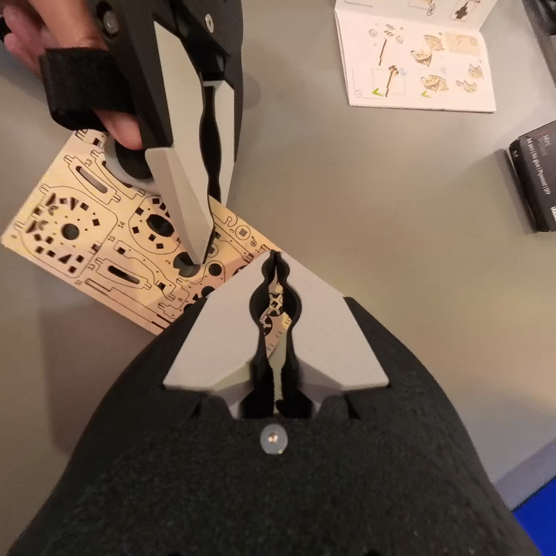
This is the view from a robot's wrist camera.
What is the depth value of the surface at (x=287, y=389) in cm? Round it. About 17 cm
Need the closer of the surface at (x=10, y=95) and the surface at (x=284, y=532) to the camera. The surface at (x=284, y=532)
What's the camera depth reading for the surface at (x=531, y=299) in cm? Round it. About 22 cm
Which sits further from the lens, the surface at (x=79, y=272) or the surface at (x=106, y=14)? The surface at (x=79, y=272)
